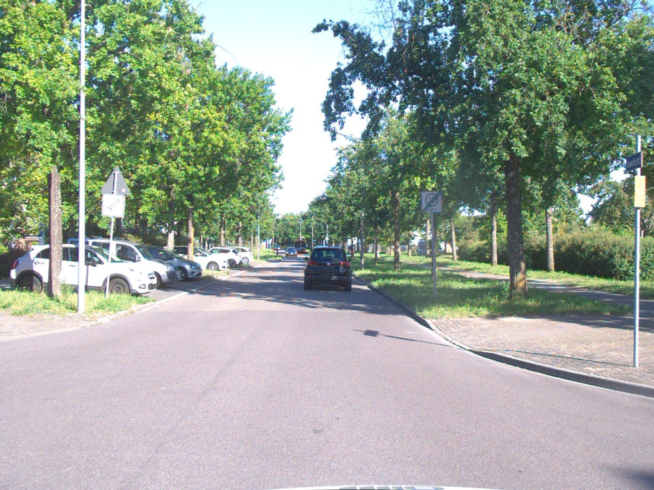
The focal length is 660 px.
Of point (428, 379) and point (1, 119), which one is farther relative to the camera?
point (1, 119)

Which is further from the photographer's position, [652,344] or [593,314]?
[593,314]

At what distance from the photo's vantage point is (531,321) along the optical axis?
45.5ft

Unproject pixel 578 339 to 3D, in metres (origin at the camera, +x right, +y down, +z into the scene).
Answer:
(4.41, 1.58, 11.41)

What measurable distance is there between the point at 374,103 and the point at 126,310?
339 inches

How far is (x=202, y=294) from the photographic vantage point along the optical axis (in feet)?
78.3

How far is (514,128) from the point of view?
44.2ft

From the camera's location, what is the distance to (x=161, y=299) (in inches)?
820

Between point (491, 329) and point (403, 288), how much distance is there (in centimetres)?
1063

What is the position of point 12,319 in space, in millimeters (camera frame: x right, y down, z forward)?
(-6837, 1553, 14727)

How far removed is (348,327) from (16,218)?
26.4 m

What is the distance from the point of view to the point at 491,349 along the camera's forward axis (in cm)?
1074

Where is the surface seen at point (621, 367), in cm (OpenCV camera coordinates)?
(394, 157, 866)

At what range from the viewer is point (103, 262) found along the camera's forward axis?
20.2m

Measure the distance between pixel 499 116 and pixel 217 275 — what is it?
85.4 ft

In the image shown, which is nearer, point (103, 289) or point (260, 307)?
point (260, 307)

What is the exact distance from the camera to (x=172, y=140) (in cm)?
3298

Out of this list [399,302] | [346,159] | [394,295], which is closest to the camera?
[399,302]

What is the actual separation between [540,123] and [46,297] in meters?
13.3

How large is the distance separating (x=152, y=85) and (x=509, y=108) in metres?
11.6

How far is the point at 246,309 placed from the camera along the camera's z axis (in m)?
17.5

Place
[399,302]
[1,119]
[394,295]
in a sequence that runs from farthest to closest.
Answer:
[394,295], [399,302], [1,119]

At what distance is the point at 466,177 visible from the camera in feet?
52.5
